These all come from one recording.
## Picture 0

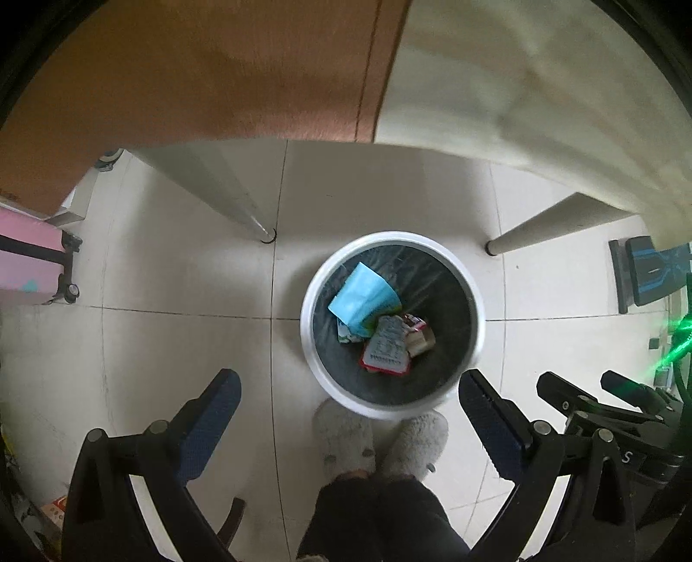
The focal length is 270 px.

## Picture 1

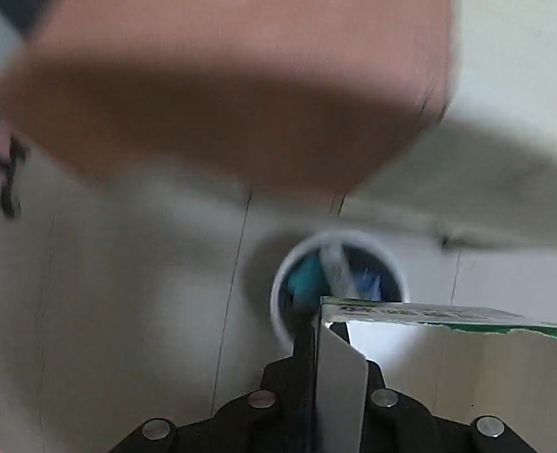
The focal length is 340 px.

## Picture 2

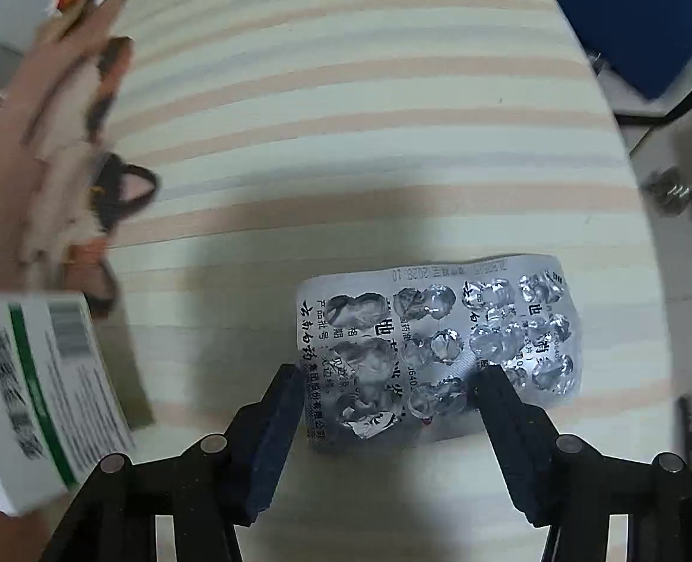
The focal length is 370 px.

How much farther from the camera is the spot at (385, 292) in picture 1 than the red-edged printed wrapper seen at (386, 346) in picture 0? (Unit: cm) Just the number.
18.9
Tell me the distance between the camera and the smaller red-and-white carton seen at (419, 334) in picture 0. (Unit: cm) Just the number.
39.1
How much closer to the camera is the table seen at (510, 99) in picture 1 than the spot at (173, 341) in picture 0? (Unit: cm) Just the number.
35.4
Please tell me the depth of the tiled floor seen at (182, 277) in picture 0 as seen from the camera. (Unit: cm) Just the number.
50.7
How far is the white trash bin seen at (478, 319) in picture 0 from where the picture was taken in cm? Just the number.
29.9
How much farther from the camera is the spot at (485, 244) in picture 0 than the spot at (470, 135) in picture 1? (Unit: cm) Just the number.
39.2
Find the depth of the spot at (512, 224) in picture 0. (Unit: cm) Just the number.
54.9
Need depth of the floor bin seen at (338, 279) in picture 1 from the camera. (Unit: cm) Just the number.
56.2
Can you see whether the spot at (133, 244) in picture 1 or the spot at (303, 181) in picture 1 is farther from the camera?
spot at (133, 244) in picture 1
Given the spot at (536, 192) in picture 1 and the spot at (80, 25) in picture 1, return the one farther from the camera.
spot at (536, 192) in picture 1
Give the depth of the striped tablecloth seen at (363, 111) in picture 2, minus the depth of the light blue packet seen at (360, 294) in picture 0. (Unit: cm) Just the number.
-19.2
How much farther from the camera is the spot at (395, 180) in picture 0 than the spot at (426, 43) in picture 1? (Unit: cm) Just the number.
39.2
